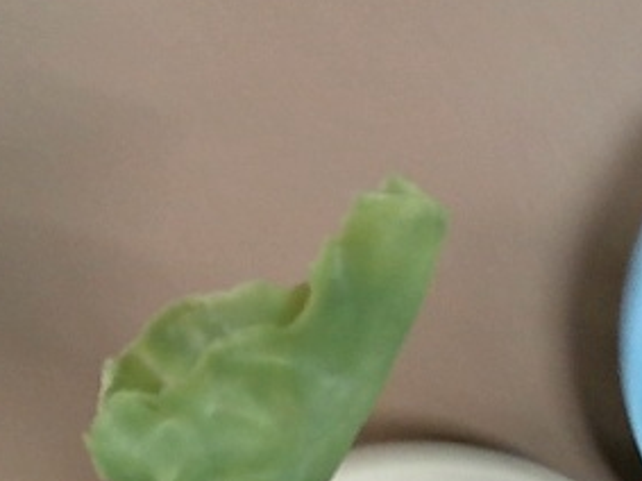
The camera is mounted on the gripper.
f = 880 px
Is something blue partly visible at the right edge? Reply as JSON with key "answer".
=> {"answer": "yes"}
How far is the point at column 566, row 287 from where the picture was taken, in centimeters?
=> 29.6
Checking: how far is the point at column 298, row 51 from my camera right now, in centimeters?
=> 27.9
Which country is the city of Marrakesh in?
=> Marrakesh is in Morocco.
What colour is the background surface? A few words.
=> Pinkish brown
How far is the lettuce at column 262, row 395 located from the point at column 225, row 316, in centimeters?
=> 1.4
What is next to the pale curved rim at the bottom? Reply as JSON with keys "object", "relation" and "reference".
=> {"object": "green leaf", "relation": "next to", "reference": "pale curved rim"}
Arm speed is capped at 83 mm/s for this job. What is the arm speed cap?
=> The arm speed is capped at 83 mm/s.
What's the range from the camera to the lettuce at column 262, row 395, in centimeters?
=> 14.5
